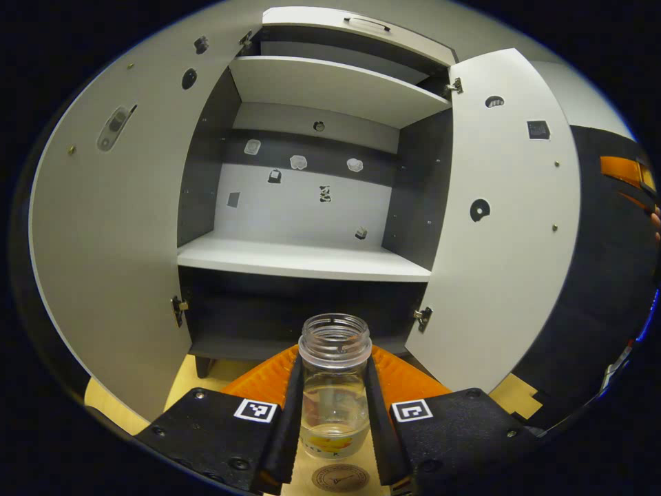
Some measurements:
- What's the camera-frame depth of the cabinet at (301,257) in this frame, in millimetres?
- 403 millimetres
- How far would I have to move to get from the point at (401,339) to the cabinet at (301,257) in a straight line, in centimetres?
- 29.4 centimetres
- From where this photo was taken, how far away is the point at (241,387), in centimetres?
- 8.2 centimetres
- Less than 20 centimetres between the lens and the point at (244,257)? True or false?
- False
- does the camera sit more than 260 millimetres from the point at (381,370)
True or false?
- False
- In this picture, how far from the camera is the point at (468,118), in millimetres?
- 288 millimetres
